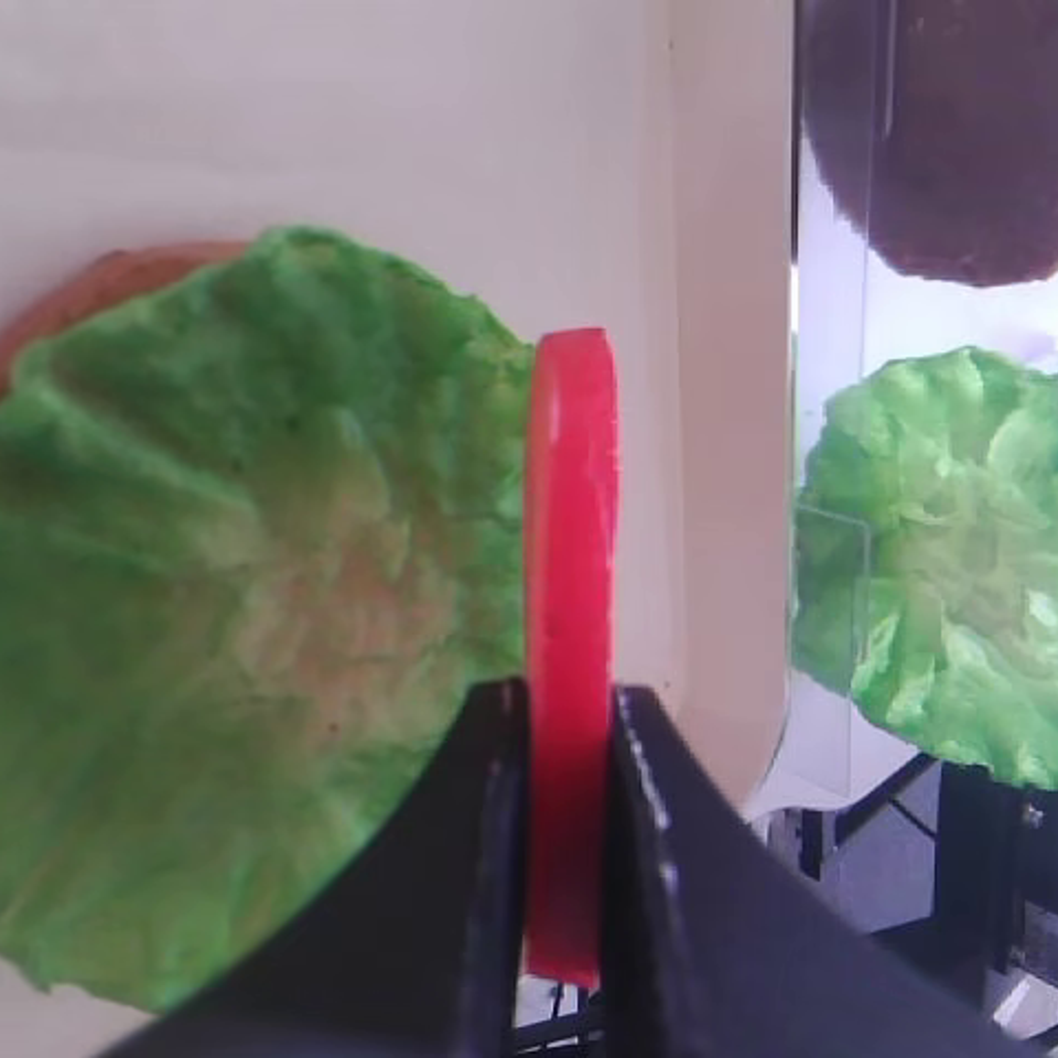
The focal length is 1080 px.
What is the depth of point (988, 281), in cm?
21.0
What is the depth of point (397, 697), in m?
0.182
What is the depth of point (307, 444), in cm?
16.1
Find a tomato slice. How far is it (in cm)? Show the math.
Position in the image: (569, 486)
Endpoints: (571, 331), (571, 981)
Apparent span = 981 - 331 = 650 px
Actual span ≈ 6.5 cm
Distance from the camera = focal length · actual span / apparent span = 1080 · 6.5 / 650 = 10.8 cm
